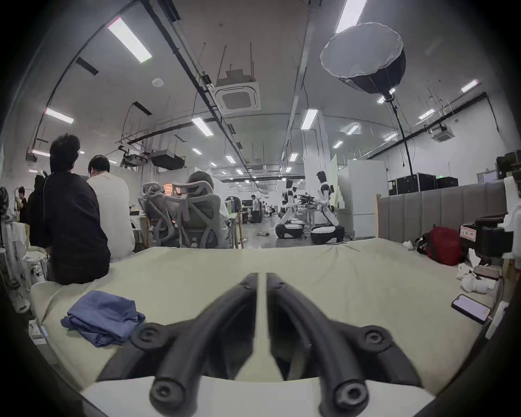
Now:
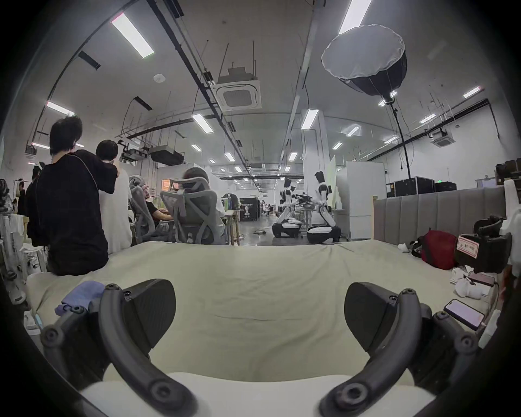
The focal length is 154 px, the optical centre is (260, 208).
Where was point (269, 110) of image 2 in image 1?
[268, 111]
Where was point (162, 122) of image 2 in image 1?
[162, 127]
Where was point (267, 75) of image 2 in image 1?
[265, 77]
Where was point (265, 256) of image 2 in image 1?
[271, 259]
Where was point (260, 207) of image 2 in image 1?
[262, 208]
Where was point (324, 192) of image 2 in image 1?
[326, 192]
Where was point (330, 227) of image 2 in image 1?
[333, 227]
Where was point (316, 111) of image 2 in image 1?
[315, 111]
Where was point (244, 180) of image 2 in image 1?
[245, 182]
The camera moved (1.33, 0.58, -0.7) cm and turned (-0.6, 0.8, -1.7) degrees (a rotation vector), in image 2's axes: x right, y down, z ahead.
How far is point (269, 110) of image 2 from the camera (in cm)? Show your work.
Match in image 1: (268, 111)
Lens distortion: too large to triangulate
Depth by eye ~ 563.8 cm
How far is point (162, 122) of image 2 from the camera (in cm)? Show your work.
Match in image 1: (162, 127)
Lens distortion: too large to triangulate
Depth by eye ~ 533.2 cm
